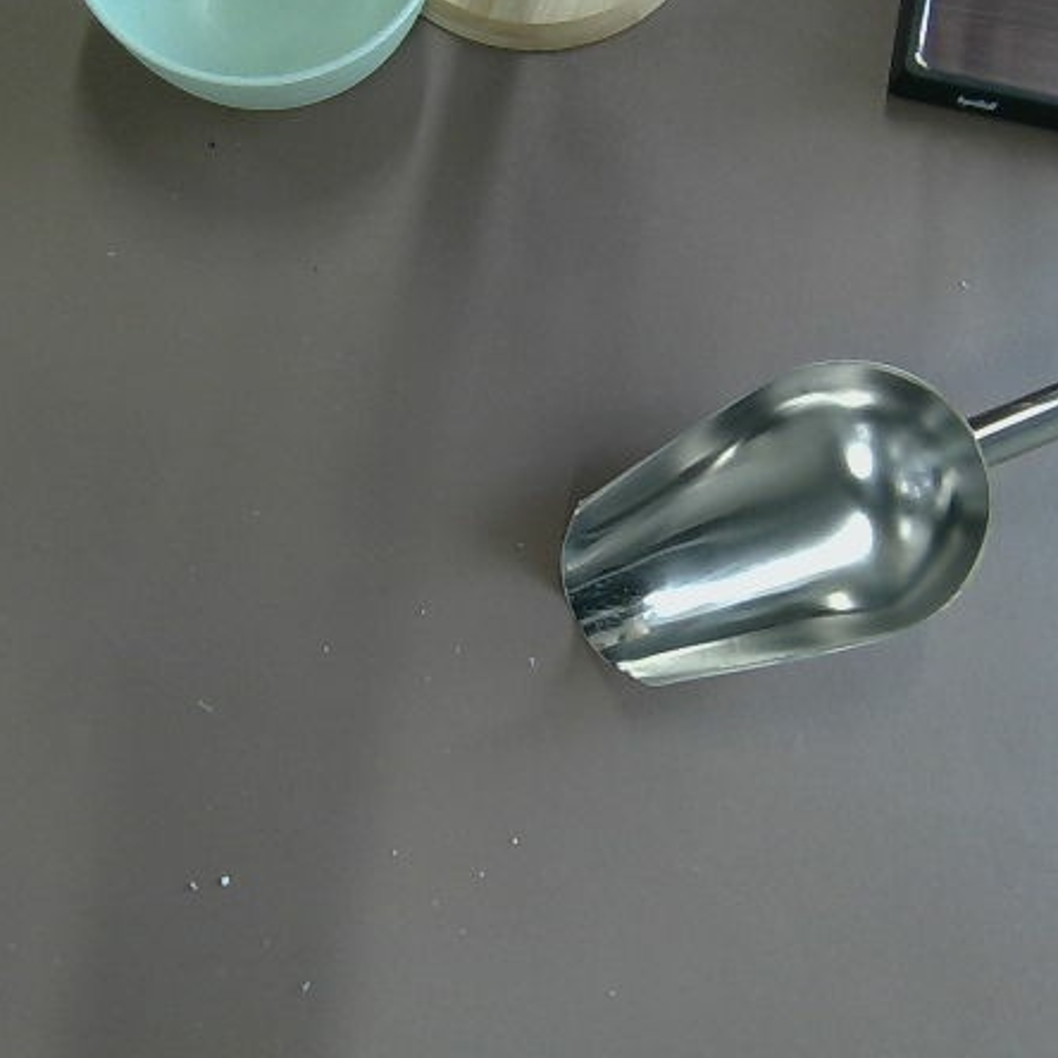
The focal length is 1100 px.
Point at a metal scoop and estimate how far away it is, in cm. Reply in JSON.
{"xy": [813, 520], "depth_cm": 39.0}
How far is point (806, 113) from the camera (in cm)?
44.6
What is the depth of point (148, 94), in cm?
43.5
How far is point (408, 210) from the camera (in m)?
0.432
